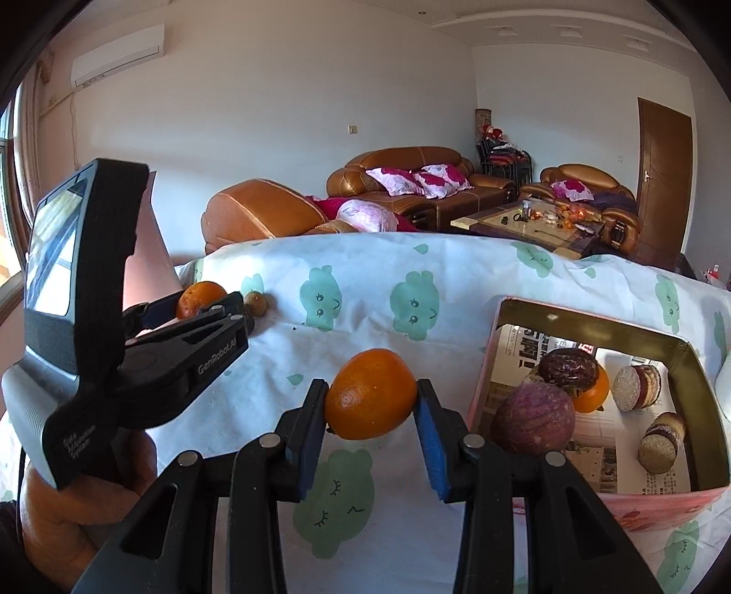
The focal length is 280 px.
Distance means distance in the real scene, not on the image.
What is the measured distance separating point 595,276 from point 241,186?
139.1cm

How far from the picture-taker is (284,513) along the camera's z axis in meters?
0.123

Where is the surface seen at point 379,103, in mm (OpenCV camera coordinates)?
(115, -2259, 2379)

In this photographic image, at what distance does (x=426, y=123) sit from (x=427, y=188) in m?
1.393

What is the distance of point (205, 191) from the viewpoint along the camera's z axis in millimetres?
1763

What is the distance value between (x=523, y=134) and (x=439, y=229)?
2726 millimetres

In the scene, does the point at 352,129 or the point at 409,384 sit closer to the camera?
the point at 409,384

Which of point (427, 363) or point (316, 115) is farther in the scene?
point (316, 115)

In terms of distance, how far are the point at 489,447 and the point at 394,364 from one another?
0.160 feet

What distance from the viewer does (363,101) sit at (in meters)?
2.264

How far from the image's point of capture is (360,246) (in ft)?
0.902

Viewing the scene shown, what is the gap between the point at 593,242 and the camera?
1.327m

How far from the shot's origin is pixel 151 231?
0.854ft

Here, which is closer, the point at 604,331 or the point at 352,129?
the point at 604,331

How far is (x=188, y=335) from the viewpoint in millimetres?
110

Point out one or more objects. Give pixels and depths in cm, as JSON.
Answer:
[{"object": "pink box", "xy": [590, 322], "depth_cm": 17.2}, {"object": "small brown fruit", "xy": [256, 303], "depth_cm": 28.1}]

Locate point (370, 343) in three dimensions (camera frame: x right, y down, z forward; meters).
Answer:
(0.002, 0.024, 0.237)

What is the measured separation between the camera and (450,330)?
239mm
